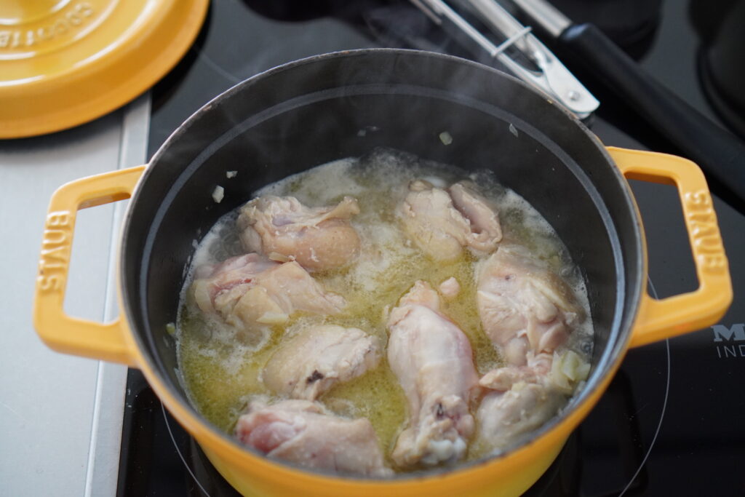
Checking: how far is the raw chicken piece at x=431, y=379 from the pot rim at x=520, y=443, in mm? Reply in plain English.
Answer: Looks like 96 mm.
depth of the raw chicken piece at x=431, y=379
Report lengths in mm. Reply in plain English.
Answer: Approximately 502 mm.
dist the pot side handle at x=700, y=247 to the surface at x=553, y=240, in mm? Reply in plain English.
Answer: Around 136 mm, point to point.
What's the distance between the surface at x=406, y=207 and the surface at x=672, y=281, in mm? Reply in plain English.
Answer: Estimated: 156 mm.
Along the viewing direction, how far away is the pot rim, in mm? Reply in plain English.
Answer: 413 mm.
